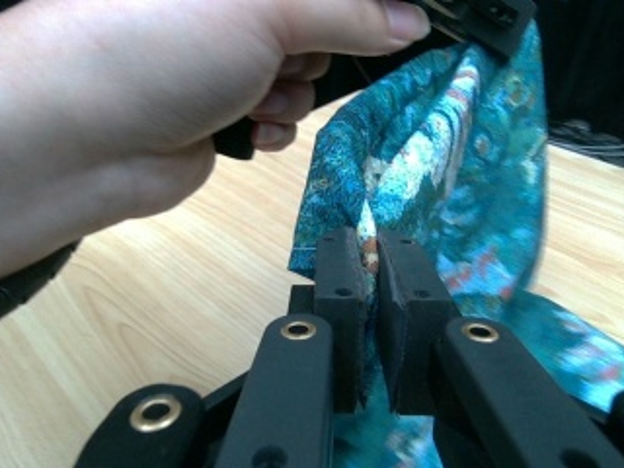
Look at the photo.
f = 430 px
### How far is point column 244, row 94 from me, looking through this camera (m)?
0.127 m

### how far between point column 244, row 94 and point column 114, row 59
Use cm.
3.5 cm

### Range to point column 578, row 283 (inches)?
12.3 in

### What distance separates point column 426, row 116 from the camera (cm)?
15.9 cm

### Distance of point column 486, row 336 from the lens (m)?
0.070 m

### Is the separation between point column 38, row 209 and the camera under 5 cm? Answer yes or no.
no

